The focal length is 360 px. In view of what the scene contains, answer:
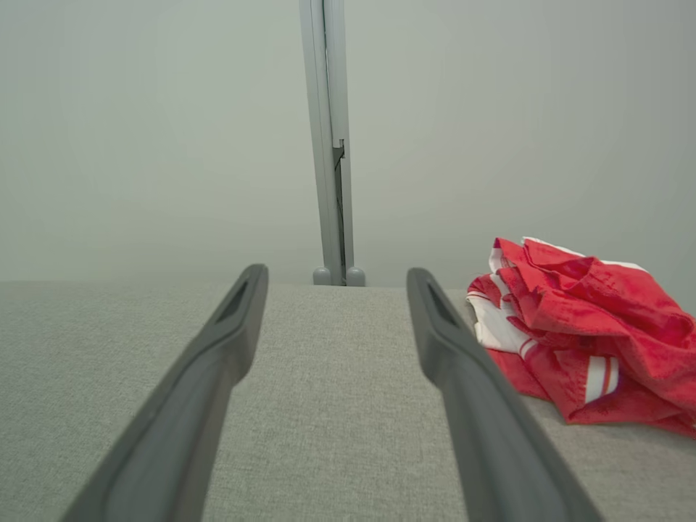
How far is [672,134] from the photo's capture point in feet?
1.819

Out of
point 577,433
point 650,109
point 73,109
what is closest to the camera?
point 577,433

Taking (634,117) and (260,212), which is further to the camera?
(260,212)

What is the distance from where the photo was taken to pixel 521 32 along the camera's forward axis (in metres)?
0.527

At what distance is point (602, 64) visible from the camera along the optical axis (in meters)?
0.529

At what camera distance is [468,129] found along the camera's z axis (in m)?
0.600

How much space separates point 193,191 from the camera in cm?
73.0

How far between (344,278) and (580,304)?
0.569 m

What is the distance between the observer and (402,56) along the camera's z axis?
22.30 inches

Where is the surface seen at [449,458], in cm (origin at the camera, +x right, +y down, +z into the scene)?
(6.5, 12.7, 23.0)

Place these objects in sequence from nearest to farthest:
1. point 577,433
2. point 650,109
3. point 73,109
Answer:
point 577,433
point 650,109
point 73,109

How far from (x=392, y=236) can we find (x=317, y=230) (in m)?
0.152

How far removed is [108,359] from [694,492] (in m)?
0.453

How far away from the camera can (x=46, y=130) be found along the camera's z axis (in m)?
0.720

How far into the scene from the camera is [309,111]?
2.053 feet

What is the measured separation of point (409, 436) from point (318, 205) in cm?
52.3

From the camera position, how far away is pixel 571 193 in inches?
24.41

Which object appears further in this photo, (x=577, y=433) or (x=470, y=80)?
(x=470, y=80)

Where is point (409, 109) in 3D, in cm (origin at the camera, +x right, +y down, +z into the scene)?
(10.4, -25.9, 60.0)

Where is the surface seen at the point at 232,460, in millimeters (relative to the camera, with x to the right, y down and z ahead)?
(-76, 131, 232)

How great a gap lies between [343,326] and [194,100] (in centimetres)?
54.0

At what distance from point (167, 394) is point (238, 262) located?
75.2cm

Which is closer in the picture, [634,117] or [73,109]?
[634,117]
